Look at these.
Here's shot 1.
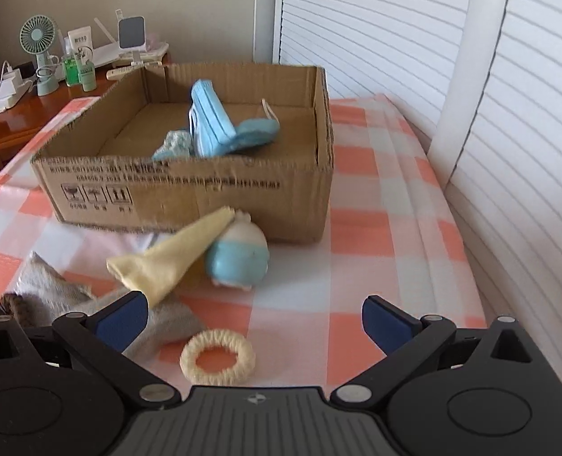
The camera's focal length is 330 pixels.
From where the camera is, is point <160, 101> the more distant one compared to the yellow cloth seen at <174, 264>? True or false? True
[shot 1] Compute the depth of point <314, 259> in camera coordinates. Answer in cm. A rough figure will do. About 27 centimeters
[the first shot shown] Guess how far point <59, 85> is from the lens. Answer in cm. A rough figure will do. About 67 centimeters
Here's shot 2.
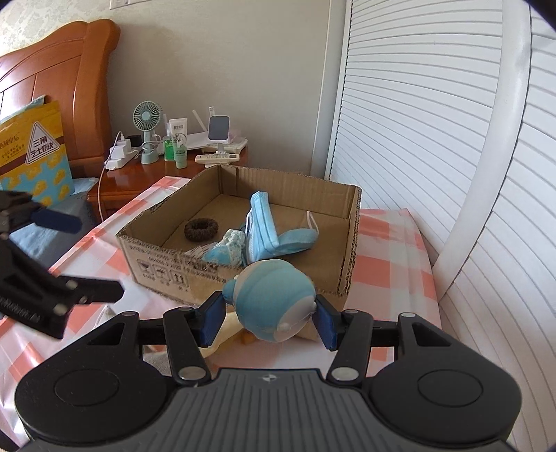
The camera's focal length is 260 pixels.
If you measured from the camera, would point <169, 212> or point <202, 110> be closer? Point <169, 212>
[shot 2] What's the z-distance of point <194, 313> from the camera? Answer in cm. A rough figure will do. About 9 centimeters
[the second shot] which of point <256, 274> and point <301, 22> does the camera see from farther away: Point <301, 22>
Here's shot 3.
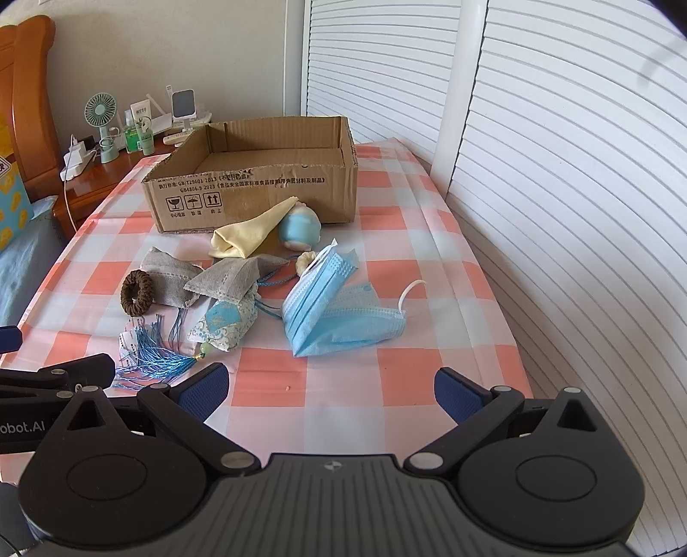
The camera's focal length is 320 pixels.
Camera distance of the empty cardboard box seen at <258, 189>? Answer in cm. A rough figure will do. About 34 centimeters
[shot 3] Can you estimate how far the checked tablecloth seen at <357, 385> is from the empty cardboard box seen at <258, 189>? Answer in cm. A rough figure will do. About 23 centimeters
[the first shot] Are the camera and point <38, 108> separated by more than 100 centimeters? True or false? False
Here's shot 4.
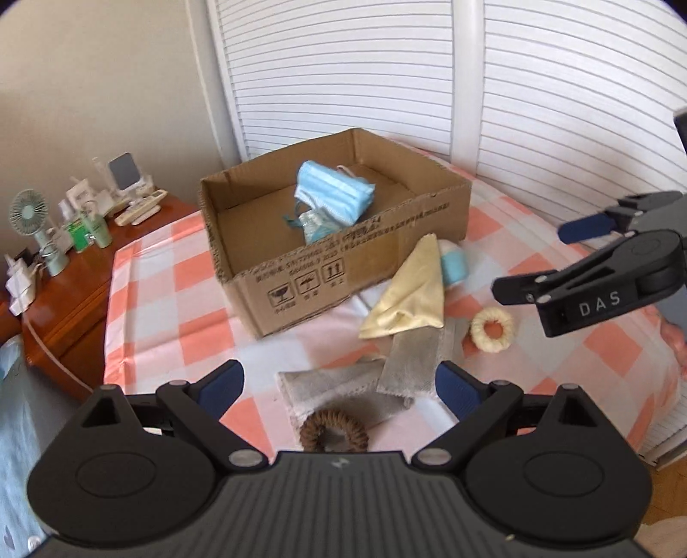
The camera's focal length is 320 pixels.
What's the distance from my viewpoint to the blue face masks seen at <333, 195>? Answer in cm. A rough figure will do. About 33 centimeters
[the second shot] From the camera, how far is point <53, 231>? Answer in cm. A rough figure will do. About 51 centimeters
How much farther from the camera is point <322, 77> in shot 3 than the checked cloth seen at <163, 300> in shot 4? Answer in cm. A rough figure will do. 49 centimeters
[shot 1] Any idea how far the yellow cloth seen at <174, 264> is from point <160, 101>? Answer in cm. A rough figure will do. About 32 centimeters
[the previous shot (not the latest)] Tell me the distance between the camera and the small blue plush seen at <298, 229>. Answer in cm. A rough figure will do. About 32 centimeters
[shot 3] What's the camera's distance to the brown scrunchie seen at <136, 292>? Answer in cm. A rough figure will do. About 28 centimeters
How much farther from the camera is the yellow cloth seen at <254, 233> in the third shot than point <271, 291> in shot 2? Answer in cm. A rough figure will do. 18 centimeters
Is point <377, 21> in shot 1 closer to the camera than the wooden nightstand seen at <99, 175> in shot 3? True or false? True
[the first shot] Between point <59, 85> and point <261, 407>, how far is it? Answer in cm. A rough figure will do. About 92 centimeters
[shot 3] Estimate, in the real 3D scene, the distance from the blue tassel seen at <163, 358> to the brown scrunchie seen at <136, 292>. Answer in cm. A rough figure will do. About 9 centimeters
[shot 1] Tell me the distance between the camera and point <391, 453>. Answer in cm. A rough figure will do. About 4 centimeters
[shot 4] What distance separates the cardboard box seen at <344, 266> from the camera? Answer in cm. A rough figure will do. About 26 centimeters
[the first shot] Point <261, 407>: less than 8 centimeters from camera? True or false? True
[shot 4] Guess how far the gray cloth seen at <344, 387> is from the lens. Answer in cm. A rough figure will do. About 21 centimeters
